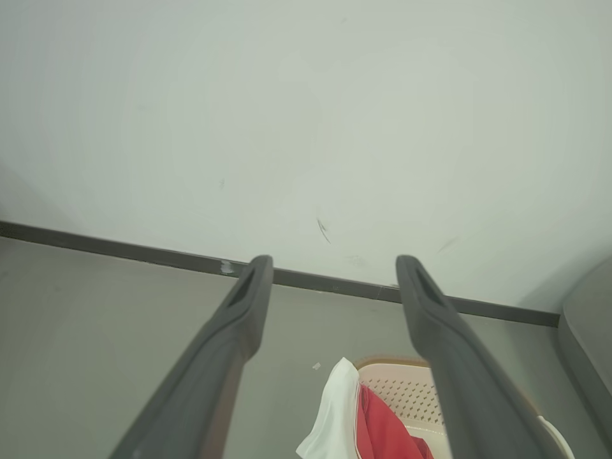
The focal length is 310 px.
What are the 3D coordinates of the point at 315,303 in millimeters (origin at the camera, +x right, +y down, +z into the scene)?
(20, 152, 648)

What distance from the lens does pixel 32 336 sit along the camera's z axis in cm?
51.7

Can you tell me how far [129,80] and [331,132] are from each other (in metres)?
0.311

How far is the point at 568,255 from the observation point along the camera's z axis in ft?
1.842

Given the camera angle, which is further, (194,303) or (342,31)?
(194,303)

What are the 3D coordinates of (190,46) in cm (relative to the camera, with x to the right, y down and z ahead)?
(-16.0, -25.5, 43.8)

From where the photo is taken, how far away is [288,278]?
2.237 ft

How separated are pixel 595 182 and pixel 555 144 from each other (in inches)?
4.54

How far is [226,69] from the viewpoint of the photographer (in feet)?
1.479

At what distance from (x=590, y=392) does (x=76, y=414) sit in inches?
32.52

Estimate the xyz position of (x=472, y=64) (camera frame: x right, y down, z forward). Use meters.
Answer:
(0.228, -0.227, 0.395)

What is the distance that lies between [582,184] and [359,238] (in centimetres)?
39.9

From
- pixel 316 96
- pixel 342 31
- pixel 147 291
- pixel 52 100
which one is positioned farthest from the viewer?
pixel 147 291

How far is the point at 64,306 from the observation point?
567 millimetres

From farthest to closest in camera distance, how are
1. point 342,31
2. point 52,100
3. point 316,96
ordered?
point 52,100, point 316,96, point 342,31

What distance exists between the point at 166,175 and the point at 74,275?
10.29 inches

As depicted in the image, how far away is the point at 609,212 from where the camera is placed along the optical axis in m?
0.492

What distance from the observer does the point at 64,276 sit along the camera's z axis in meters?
0.612

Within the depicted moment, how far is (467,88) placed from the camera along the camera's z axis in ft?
1.360

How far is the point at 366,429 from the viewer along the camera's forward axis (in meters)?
0.379

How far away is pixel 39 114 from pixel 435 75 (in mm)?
632

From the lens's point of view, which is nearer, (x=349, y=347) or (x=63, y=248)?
(x=349, y=347)

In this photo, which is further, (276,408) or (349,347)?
(349,347)
